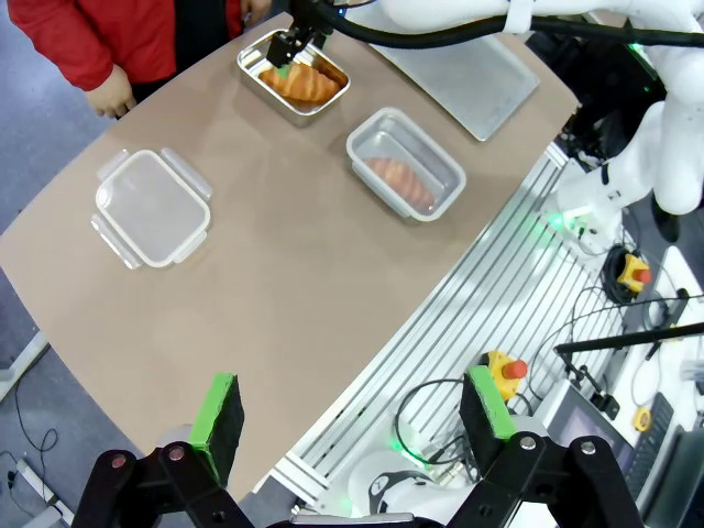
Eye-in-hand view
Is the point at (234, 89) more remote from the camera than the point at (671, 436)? no
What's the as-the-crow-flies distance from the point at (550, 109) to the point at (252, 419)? approx. 909 mm
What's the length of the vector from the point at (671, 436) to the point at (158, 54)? approx. 1651 mm
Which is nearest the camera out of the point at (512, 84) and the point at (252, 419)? the point at (252, 419)
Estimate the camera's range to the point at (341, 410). approx. 718 mm
